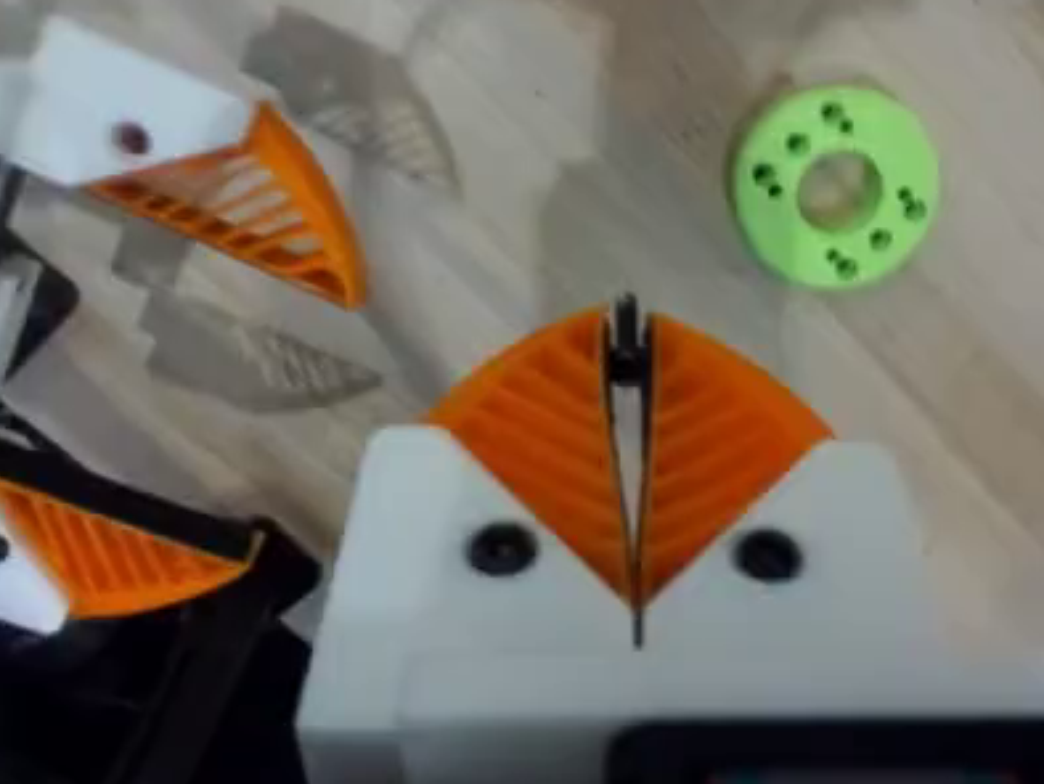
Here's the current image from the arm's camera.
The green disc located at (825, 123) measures 8.8 cm across.
